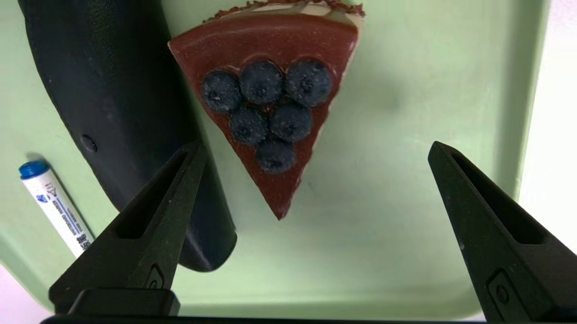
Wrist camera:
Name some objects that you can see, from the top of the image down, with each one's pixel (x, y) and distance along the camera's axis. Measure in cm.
- black leather sheath: [107, 68], 11.9 cm
- chocolate blueberry cake slice: [269, 74], 10.1 cm
- white blue-capped marker: [37, 176], 19.0 cm
- light green tray: [367, 232], 19.1 cm

